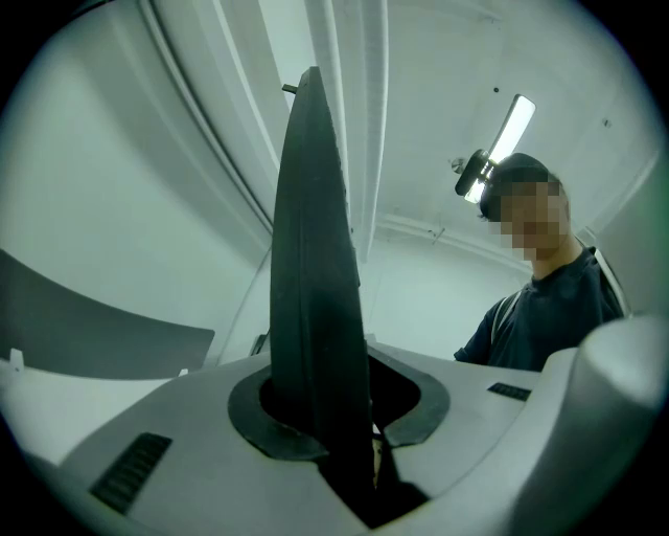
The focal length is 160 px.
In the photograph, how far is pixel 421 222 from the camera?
217.3 cm

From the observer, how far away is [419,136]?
3.992 feet

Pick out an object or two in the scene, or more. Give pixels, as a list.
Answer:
- keyboard [308,263]

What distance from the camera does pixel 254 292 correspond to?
1145mm

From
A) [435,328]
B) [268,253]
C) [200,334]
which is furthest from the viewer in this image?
[435,328]

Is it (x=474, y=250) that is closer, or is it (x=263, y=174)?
(x=263, y=174)

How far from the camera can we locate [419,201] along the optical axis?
75.93 inches

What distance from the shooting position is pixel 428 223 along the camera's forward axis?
217.4cm

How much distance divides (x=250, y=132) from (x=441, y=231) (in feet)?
8.147

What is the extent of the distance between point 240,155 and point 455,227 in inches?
108.70

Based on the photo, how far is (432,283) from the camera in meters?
1.998

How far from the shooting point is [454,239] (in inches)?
82.10

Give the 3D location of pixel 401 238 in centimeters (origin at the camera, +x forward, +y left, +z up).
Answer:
(229.6, -104.8, 45.4)

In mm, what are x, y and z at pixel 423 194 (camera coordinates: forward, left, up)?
(1805, -1185, 967)

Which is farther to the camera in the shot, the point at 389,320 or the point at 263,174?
the point at 389,320

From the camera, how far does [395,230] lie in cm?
234.2

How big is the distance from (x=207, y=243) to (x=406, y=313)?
2.105 m

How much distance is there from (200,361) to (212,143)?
1.021m
